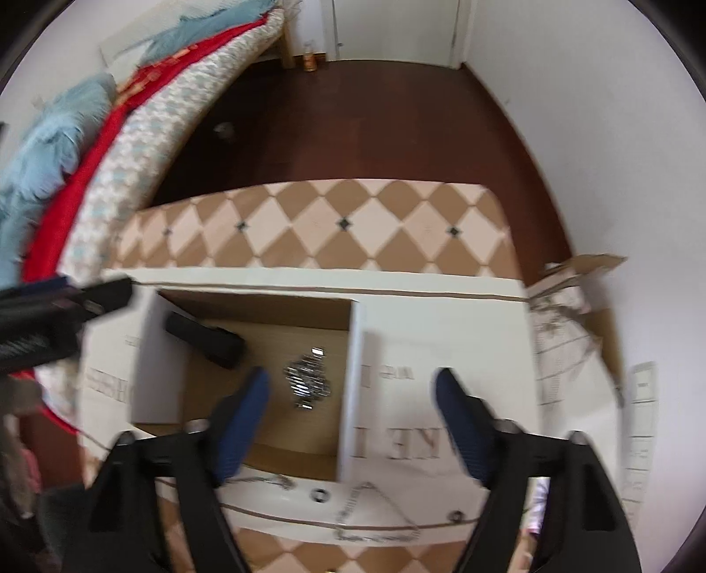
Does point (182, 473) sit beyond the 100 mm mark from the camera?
No.
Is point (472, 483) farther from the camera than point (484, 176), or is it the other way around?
point (484, 176)
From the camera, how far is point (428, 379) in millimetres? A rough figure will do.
226
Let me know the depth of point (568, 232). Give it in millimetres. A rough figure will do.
693
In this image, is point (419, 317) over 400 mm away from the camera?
No.
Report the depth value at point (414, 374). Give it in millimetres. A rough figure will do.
228
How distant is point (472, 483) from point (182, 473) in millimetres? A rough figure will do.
240
